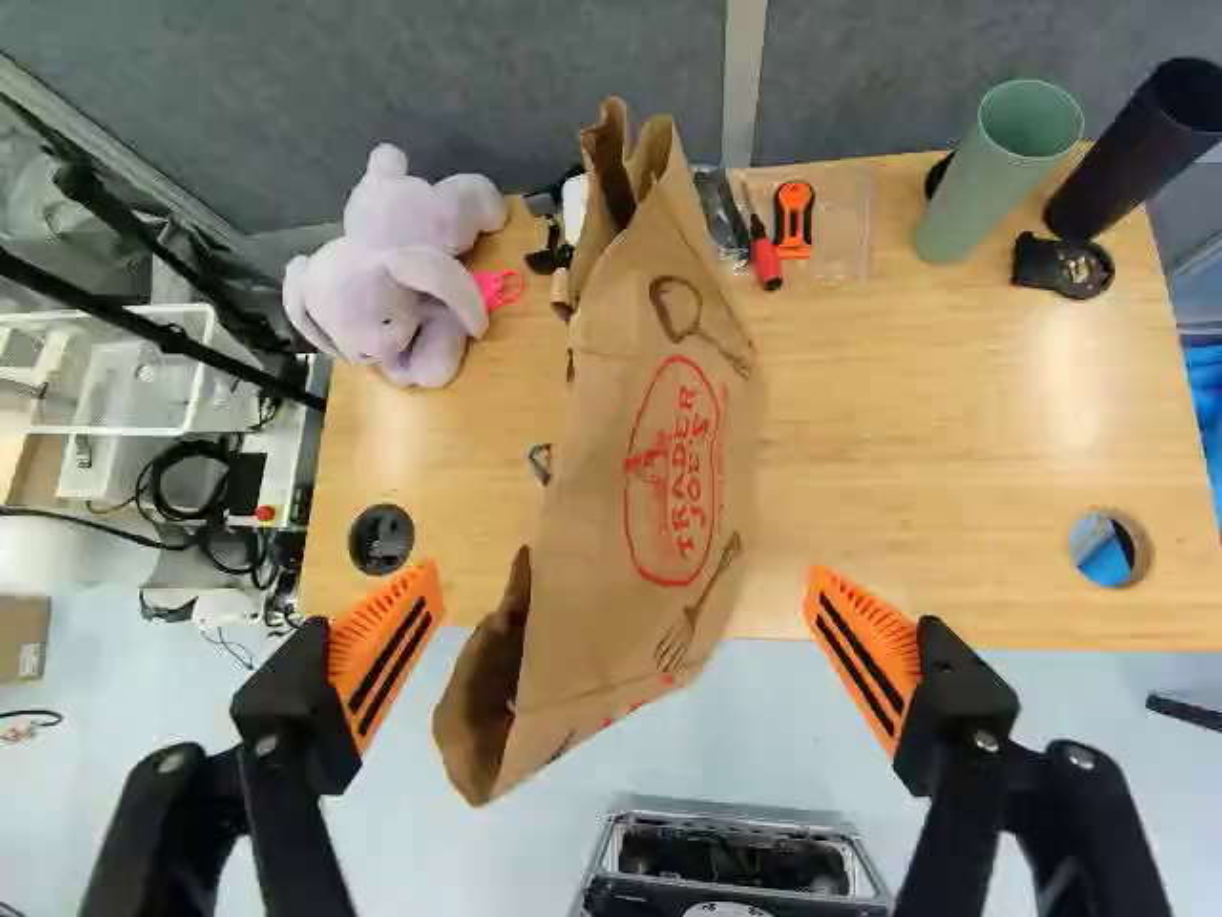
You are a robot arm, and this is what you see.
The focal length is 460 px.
Tell me how far it is between the brown paper bag seen at column 617, row 602 and the green cup seen at column 1028, row 123.
=> Approximately 59.4 centimeters.
Estimate the green cup's real width, not how big it looks in the image.
=> Approximately 8.0 centimeters.
I'm trying to figure out if the green cup or the brown paper bag is closer to the camera. Which?
=> The brown paper bag.
Estimate how far the plush rabbit seen at column 384, row 297 lies from the screwdriver seen at column 766, row 258 in the physical scene.
=> Approximately 44.6 centimeters.
